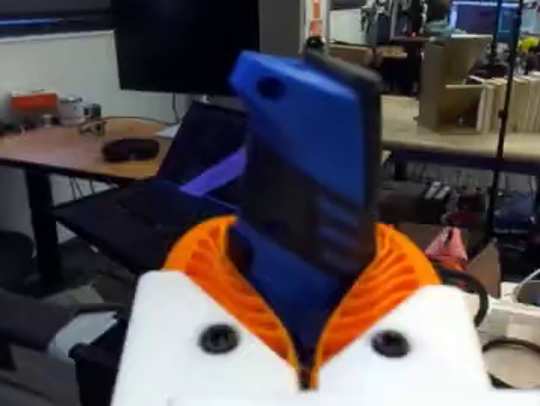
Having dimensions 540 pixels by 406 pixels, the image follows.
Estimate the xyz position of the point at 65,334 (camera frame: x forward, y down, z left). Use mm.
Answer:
(404, 93, 145)

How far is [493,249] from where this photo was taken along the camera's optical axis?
0.99 meters

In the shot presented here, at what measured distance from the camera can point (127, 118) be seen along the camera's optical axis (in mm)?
1994

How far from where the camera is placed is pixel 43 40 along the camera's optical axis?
2.05 meters

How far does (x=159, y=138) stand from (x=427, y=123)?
3.358 ft

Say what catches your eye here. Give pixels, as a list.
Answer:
- phone case (309,162)

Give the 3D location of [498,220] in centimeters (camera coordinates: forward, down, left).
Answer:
(238.8, 7.6, -100.2)

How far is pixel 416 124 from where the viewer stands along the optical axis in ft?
6.87

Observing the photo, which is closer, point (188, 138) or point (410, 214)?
point (188, 138)

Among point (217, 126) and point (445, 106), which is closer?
point (217, 126)

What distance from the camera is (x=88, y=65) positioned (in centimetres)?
225.3

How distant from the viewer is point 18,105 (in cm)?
183.7

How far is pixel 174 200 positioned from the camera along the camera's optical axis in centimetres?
107.7

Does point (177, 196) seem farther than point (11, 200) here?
No

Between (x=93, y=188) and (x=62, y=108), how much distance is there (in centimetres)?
46.4

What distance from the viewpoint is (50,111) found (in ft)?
6.21

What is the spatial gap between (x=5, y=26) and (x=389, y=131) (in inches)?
55.17

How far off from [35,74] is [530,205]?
86.03 inches
